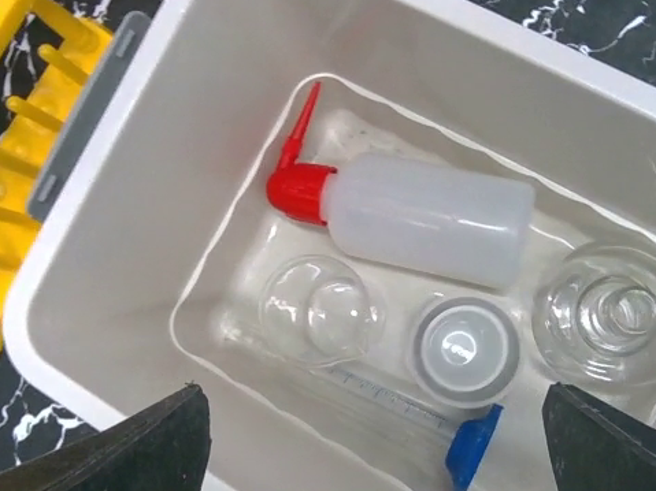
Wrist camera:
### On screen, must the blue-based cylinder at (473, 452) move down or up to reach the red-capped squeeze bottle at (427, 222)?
up

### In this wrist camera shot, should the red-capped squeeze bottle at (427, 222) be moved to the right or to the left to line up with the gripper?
left

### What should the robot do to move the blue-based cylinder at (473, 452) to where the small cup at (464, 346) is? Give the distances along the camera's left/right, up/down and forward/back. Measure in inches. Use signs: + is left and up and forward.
(+0.0, +2.2, +1.3)

